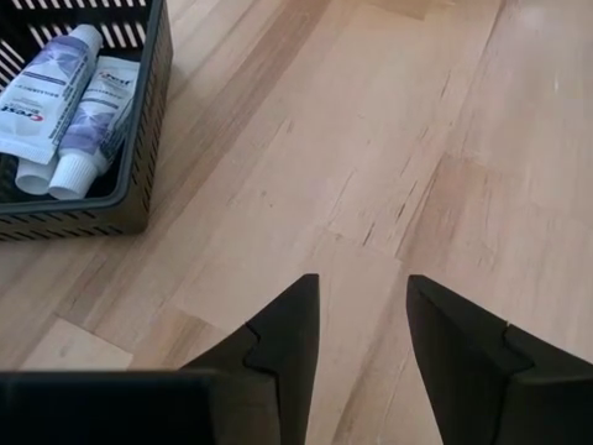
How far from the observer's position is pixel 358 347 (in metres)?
0.176

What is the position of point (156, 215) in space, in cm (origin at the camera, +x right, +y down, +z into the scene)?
(-7.2, -0.3, 21.2)

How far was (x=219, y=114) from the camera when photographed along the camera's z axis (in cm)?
24.2

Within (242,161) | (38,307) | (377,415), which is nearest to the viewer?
(377,415)

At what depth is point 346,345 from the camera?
177mm

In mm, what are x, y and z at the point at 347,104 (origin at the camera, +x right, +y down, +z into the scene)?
(31, -71, 241)

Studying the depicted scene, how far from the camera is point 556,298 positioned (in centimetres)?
18.1

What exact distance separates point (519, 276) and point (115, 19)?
0.267 meters

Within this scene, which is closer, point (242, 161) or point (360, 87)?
point (242, 161)

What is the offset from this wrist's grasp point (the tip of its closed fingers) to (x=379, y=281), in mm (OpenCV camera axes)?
(21, 8, 82)

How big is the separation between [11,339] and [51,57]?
0.470 feet

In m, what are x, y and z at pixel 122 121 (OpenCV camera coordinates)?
(-0.094, -0.055, 0.226)

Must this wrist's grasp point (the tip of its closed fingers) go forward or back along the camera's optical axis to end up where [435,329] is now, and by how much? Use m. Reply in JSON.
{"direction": "back", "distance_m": 0.025}

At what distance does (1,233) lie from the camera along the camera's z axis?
7.43 inches

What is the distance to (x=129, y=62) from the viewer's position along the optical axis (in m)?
0.250

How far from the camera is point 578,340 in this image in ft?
0.563

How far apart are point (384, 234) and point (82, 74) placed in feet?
0.607

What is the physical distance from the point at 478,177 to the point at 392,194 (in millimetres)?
51

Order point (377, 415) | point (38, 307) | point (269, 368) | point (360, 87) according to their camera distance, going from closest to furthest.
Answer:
point (269, 368) → point (377, 415) → point (38, 307) → point (360, 87)

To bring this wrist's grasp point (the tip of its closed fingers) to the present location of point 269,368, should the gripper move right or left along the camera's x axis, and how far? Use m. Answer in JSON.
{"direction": "left", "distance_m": 0.023}

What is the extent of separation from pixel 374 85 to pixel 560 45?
137 mm

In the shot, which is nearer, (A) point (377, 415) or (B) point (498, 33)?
(A) point (377, 415)

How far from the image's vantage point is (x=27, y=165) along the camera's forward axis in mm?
201

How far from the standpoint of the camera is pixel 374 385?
16.9 cm

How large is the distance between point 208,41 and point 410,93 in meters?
0.138

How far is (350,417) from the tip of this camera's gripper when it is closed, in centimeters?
8.2

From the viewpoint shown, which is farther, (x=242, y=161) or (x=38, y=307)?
(x=242, y=161)
